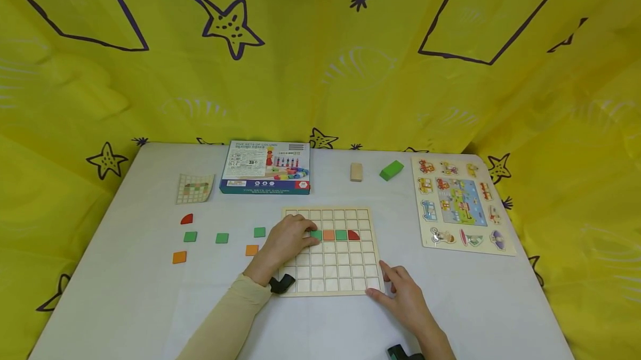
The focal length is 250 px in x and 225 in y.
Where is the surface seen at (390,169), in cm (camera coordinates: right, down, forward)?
(19.0, -3.2, 68.4)

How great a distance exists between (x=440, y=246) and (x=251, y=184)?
482 mm

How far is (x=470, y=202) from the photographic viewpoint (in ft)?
2.165

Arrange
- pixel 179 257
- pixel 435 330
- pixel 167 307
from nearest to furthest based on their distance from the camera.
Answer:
1. pixel 435 330
2. pixel 167 307
3. pixel 179 257

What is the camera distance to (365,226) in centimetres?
60.6

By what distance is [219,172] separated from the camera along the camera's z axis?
26.24 inches

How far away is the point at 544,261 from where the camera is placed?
21.66 inches

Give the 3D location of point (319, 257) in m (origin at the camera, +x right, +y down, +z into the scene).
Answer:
(-0.002, 0.192, 0.561)

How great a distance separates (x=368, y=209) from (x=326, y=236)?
0.441 feet

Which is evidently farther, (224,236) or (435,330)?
(224,236)

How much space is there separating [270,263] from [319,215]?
19.3 centimetres

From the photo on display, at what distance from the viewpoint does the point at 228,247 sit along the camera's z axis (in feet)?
1.837

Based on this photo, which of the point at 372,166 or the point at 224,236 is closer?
the point at 224,236

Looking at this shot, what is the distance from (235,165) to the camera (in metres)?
0.646

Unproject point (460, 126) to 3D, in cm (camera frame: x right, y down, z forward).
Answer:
(35.2, -14.8, 63.4)

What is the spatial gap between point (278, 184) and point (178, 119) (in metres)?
0.300

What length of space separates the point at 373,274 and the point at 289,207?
259 mm

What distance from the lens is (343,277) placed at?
539 millimetres

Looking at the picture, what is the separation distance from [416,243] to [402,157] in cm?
27.7

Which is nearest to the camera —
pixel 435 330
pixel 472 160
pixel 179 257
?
pixel 435 330

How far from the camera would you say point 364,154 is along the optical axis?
0.736 m

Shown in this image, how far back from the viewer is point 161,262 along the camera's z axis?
0.530 meters
